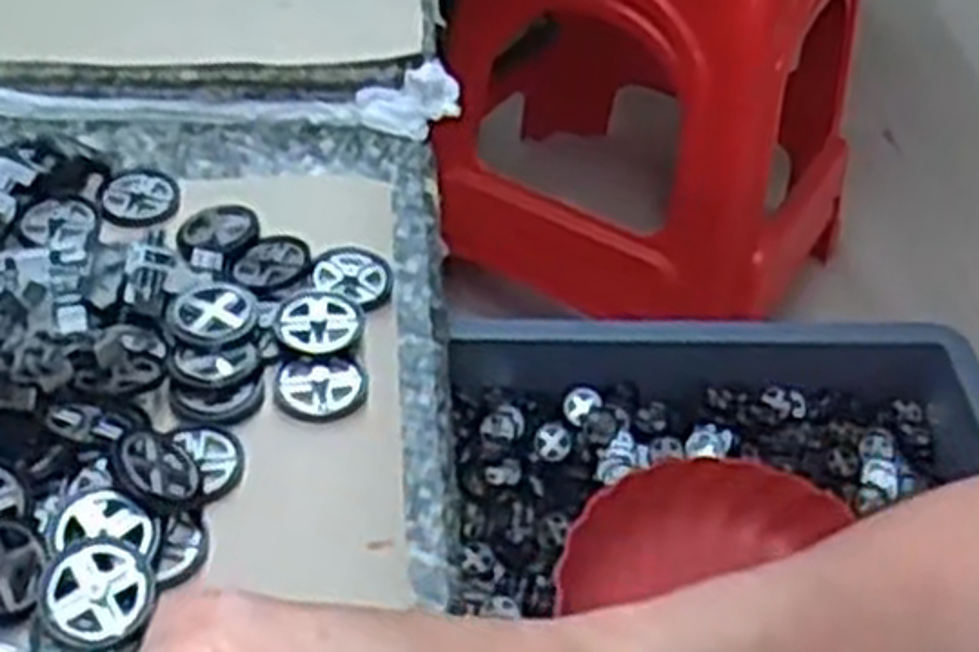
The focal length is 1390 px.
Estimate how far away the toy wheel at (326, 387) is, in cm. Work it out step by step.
Opposite edges: (274, 390), (368, 390)
Actual size ≈ 2.8 cm
Size in pixels = 368 − 274 = 94 px
Depth = focal length × actual size / size in pixels = 1390 × 2.8 / 94 = 41.4 cm
